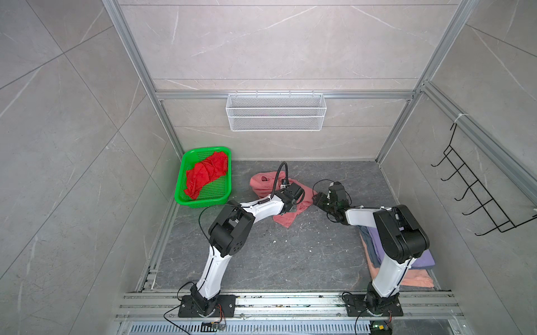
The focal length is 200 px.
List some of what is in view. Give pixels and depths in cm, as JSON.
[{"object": "black wire hook rack", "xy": [474, 185], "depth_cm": 69.6}, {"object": "white wire mesh basket", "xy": [251, 114], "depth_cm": 89.8}, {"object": "aluminium rail frame", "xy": [283, 308], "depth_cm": 75.3}]
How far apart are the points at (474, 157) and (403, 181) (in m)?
0.40
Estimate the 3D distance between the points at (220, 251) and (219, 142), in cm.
74.5
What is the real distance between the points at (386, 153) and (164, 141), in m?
1.24
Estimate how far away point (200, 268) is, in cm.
84.1
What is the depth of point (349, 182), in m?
1.13
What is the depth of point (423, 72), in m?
0.87
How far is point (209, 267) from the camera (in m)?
0.60
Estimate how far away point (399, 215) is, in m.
0.57
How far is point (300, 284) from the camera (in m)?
0.80
